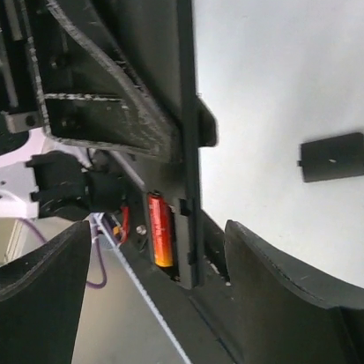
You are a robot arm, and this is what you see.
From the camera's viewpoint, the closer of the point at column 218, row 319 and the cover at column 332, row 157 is the cover at column 332, row 157.
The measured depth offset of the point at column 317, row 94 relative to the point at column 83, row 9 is nineteen centimetres.
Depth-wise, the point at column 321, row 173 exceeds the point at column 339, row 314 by twenty-seven centimetres.
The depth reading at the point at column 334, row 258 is thirty-two centimetres.
